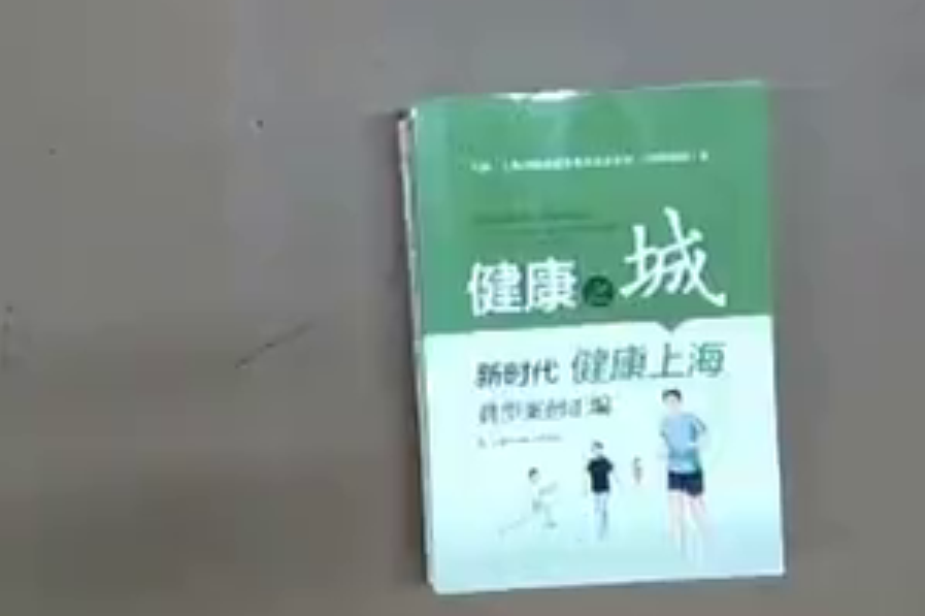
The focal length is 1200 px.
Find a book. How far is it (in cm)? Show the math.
Location: (589, 227)
Edges: (582, 93), (609, 581)
Apparent span = √((609 − 582)² + (581 − 93)²) = 489 px
Physical span ≈ 23.5 cm
Depth = focal length × physical span ÷ apparent span = 1200 × 23.5 ÷ 489 = 57.7 cm
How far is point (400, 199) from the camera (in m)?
0.61
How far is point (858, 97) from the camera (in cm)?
62.7
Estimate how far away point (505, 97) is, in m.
0.57
